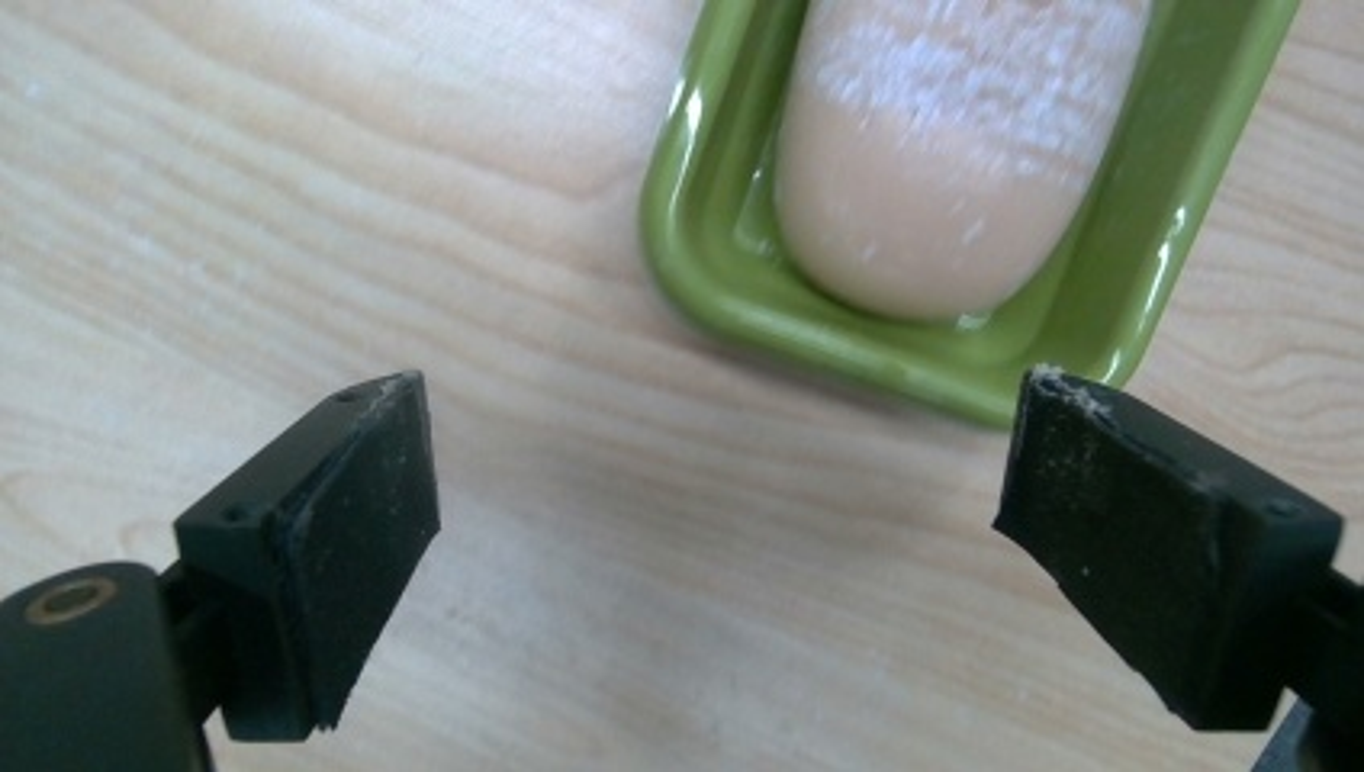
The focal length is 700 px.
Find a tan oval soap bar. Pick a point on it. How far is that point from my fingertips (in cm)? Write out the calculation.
Where the fingertips would meet: at (736, 426), depth ≈ 11.2 cm
Tan oval soap bar: at (953, 101), depth ≈ 11.4 cm
Forward = object depth - fingertip depth = 11.4 - 11.2 = 0.2 cm
Right of the fingertips ≈ 3.6 cm
Down from the fingertips ≈ -5.3 cm
Distance = √(forward² + right² + down²) = √(0.2² + 3.6² + (-5.3)²) = 6.4 cm
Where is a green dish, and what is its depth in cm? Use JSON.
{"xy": [1076, 320], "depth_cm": 13.0}
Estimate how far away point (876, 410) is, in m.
0.159
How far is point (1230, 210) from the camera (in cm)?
15.3
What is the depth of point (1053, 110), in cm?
11.5
